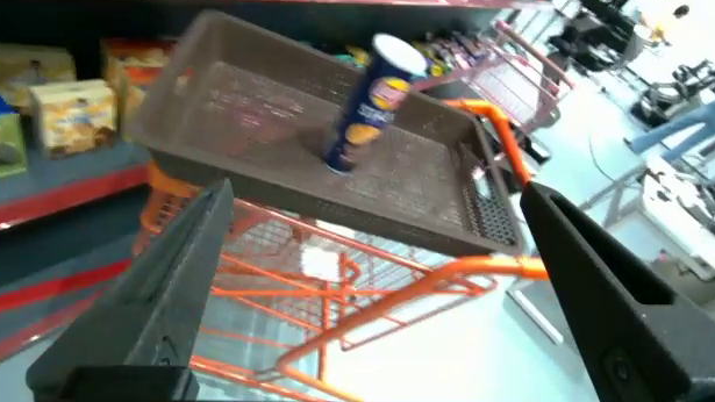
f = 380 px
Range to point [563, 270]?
about 4.0 in
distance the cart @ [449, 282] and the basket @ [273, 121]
about 14.7 in
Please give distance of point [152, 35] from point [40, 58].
about 8.8 in
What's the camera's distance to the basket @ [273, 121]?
about 24.7 in
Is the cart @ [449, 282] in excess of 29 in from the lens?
no
